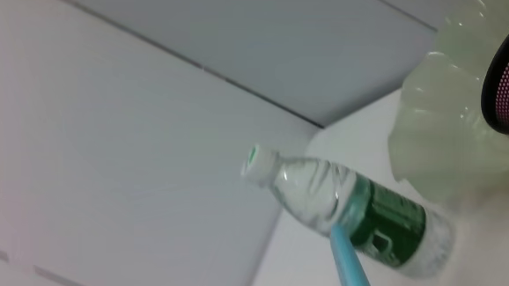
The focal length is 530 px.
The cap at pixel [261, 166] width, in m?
0.026
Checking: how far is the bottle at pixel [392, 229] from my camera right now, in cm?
42.1
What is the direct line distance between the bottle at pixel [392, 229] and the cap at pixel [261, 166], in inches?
4.5
